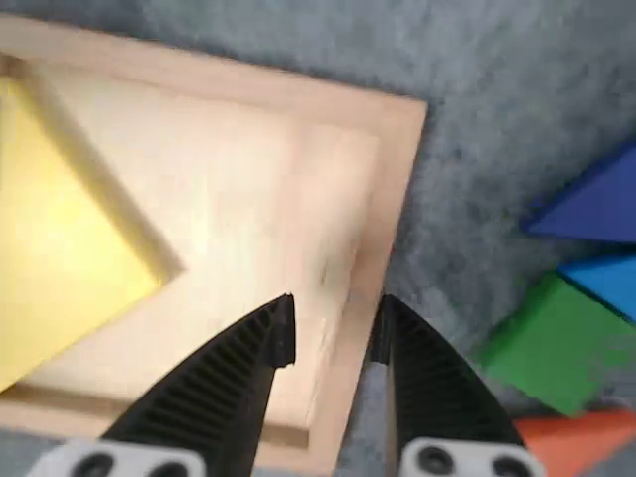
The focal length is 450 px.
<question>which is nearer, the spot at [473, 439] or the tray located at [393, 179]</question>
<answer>The spot at [473, 439]</answer>
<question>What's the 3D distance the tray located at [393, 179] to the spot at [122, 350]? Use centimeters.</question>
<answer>10.5 centimeters</answer>
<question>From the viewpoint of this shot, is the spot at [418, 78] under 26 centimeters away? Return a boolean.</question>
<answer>True</answer>
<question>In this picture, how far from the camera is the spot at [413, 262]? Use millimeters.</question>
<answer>141 millimeters</answer>
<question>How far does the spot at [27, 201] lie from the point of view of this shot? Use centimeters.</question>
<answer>13.0 centimeters</answer>
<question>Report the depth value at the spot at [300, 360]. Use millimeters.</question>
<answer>151 millimeters</answer>
